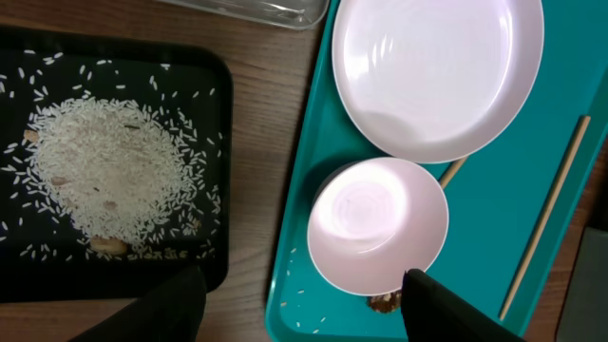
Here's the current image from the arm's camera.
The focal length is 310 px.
To get to the white bowl @ [378, 215] in this view, which way must the shallow black rectangular plastic tray @ [53, 279] slide, left or right? Return JSON.
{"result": "right"}
I'm trying to figure out the layout here. Is the thin wooden chopstick @ [583, 123] on the left or the right of the white plate @ [438, 57] in the photo? Return JSON.
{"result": "right"}
Which way in the image, up or down, should the robot move the shallow black rectangular plastic tray @ [53, 279] to put it at the white bowl @ [378, 215]? Return JSON.
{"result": "up"}
To head to the thin wooden chopstick @ [583, 123], should the shallow black rectangular plastic tray @ [53, 279] move down or up in the image? Return JSON.
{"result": "up"}
